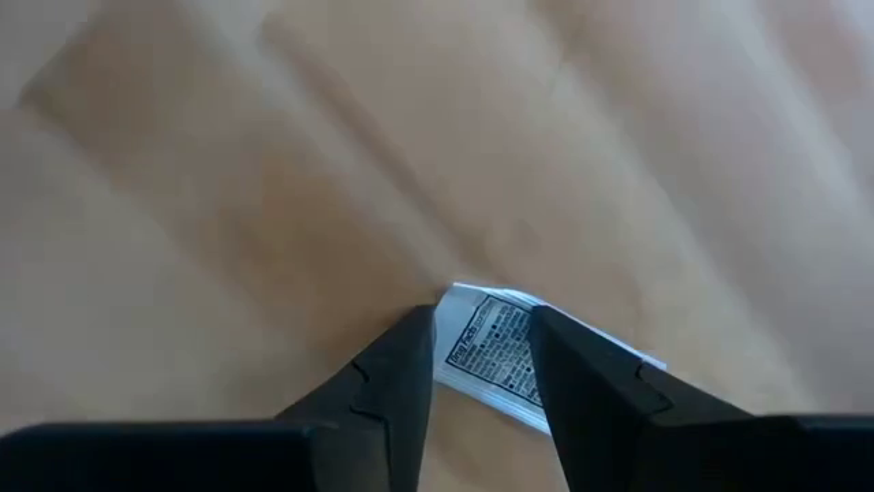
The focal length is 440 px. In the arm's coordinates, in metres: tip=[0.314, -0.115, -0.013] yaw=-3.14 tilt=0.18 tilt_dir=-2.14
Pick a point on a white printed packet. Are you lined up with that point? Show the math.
White printed packet: at (493, 347)
Where the gripper would land: (487, 320)
Error right in the image ≈ 0.001 m
Error up in the image ≈ -0.006 m
Image right, in the arm's axes = (cos(yaw), sin(yaw)) = (cos(-3.14), sin(-3.14)) = (-1.000, -0.002)
Image up, in the arm's axes = (-sin(yaw), cos(yaw)) = (0.002, -1.000)
Move = error right × image right + error up × image up = 0.001 × (-1.000, -0.002) + (-0.006) × (0.002, -1.000) = (-0.001, 0.006) m
New position = tip + move = (0.314, -0.115) + (-0.001, 0.006) = (0.313, -0.109) m
Length of the move = √((-0.001)² + 0.006²) = 0.006 m
Lined up (within 0.02 m)? 0.006 < 0.02, so yes
